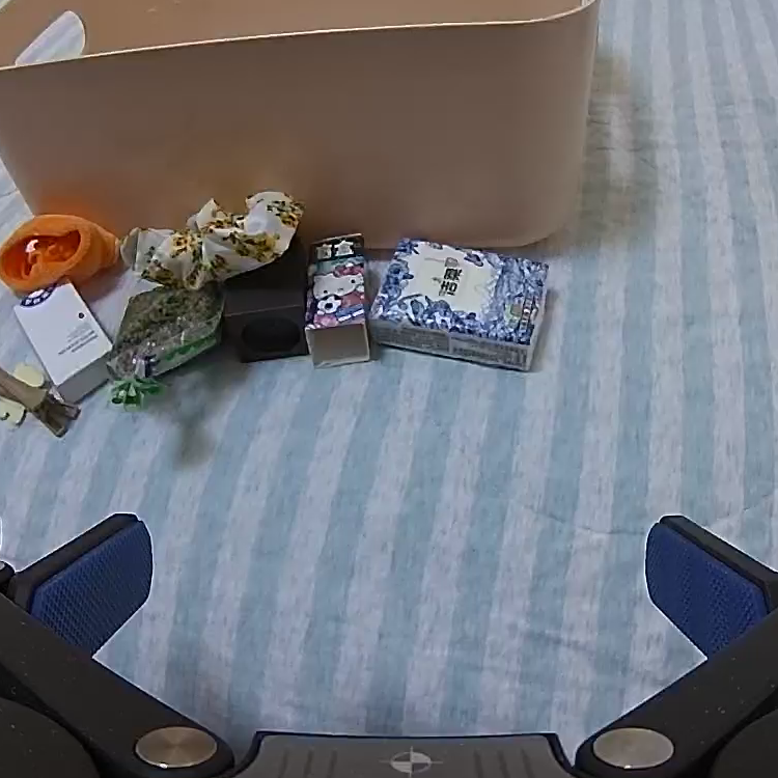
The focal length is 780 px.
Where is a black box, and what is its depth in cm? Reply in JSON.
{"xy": [265, 311], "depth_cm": 29.6}
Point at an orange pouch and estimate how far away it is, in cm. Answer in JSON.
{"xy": [57, 254], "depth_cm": 33.9}
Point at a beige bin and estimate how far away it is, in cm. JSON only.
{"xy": [301, 124], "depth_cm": 28.4}
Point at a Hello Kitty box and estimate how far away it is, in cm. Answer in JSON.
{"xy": [337, 301], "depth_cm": 29.7}
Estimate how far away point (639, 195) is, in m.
0.360
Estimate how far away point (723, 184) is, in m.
0.359
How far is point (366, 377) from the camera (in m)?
0.301
